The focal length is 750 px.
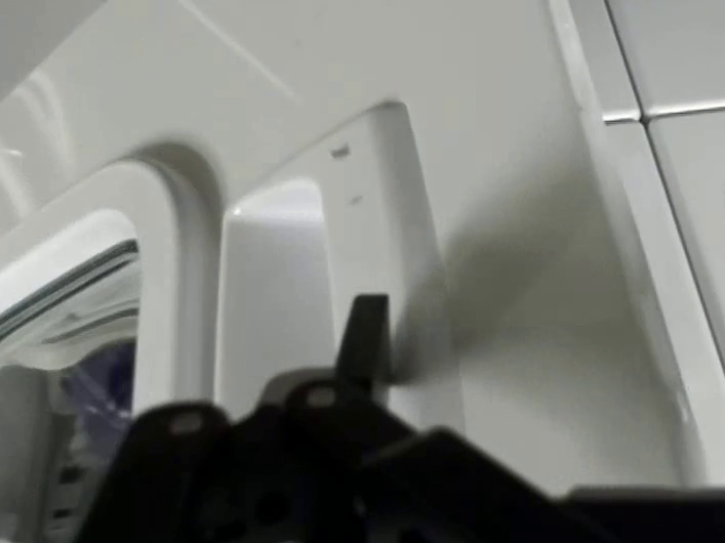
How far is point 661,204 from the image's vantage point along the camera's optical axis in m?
0.56

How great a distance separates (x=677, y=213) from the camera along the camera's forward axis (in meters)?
0.56

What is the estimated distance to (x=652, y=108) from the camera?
591 millimetres

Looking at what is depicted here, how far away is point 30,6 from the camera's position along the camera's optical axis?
0.71 m

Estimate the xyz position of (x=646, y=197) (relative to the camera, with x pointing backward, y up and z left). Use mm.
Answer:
(-568, 58, -223)

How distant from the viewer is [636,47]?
0.62 metres

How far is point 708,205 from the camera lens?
555 mm

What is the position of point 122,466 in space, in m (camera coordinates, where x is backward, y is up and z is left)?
(-0.104, -0.025, 0.031)

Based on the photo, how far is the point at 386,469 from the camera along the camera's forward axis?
0.09m

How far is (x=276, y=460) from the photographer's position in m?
0.12

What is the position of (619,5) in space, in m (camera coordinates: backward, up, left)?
(-0.641, 0.237, -0.229)

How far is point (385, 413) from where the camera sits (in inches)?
4.44
